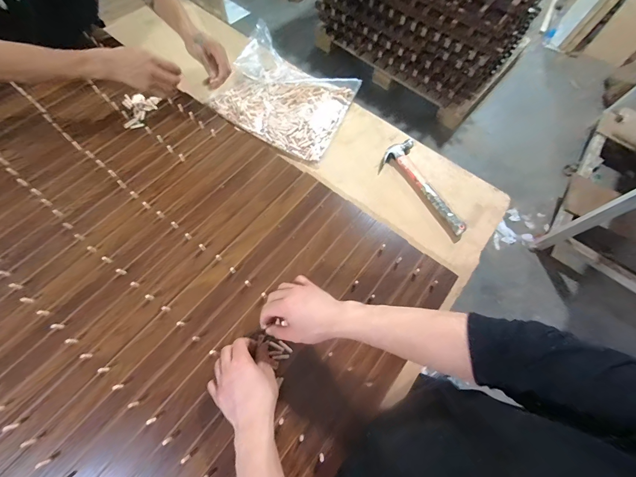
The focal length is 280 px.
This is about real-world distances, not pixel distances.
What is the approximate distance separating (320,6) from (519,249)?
6.165 feet

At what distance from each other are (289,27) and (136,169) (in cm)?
184.1

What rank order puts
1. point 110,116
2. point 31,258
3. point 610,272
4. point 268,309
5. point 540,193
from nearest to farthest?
point 268,309, point 31,258, point 110,116, point 610,272, point 540,193

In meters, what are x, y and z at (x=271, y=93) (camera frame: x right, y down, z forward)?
(-0.122, -0.380, 0.738)

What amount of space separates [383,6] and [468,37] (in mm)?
500

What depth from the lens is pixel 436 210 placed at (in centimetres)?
63.1

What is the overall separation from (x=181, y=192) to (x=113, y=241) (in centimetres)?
16.7

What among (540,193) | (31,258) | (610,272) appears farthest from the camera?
(540,193)

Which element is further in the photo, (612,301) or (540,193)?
(540,193)

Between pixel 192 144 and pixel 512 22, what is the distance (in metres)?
1.61

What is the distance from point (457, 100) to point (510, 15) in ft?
1.46

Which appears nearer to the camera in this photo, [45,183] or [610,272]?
[45,183]

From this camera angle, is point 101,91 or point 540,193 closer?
point 101,91

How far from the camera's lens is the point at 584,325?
157.8cm

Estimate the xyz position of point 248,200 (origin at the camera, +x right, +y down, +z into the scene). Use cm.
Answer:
(-15.1, -8.2, 60.9)

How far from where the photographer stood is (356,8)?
5.340 ft

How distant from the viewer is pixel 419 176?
0.65 m

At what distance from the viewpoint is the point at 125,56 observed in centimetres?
59.1

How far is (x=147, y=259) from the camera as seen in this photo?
1.782ft

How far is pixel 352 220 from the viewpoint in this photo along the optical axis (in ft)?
1.95

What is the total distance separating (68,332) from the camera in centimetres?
47.2

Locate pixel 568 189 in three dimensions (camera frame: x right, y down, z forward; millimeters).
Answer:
(1486, -288, 1665)

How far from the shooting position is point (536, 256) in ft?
5.03
